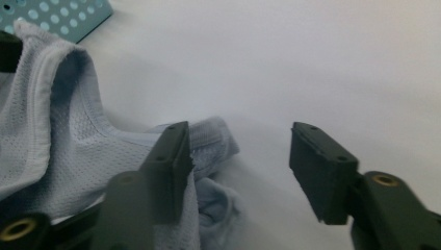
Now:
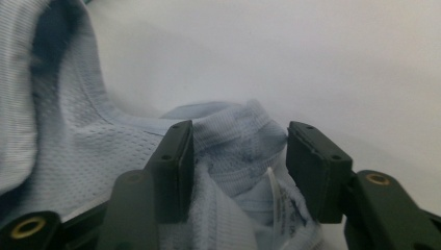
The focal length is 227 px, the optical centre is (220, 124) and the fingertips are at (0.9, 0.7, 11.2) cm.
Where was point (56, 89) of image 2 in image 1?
[67, 114]
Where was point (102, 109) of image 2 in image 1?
[100, 127]
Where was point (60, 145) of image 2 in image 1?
[67, 154]
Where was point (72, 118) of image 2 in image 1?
[76, 133]
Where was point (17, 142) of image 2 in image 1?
[36, 151]
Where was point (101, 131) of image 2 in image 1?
[97, 142]
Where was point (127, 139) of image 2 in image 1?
[117, 147]
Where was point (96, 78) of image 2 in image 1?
[96, 105]
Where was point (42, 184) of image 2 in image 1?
[54, 184]
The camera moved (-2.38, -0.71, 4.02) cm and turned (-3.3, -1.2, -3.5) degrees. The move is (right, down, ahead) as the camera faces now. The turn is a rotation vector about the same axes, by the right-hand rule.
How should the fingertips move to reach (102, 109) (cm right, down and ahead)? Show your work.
Same point in image 1: (100, 127)
Lens distortion: small
With the camera's turn undone = (100, 127) rotated by (3.3, 1.2, 3.5) degrees = (106, 107)
Parallax in x = 106 - 102 = 4 px, too small to triangulate
Estimated depth ~ 13.1 cm
Right of the camera = (x - centre x) * depth / focal length = (102 - 220) * 13.1 / 227 = -6.8 cm
Down from the camera = (y - centre y) * depth / focal length = (109 - 124) * 13.1 / 227 = -0.9 cm
From the fingertips = (right, down, depth) - fingertips = (-6.8, -0.9, 13.1) - (0.9, 0.7, 11.2) = (-7.7, -1.6, 1.9) cm
Would closing now pinch that exact spot? no
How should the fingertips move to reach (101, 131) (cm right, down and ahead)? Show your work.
Same point in image 1: (97, 142)
Lens distortion: small, but there's too little parallax to triangulate reliably
Estimated depth ~ 12.2 cm
Right of the camera = (x - centre x) * depth / focal length = (101 - 220) * 12.2 / 227 = -6.4 cm
Down from the camera = (y - centre y) * depth / focal length = (131 - 124) * 12.2 / 227 = 0.4 cm
From the fingertips = (right, down, depth) - fingertips = (-6.4, 0.4, 12.2) - (0.9, 0.7, 11.2) = (-7.3, -0.3, 1.0) cm
Would closing now pinch that exact spot? no
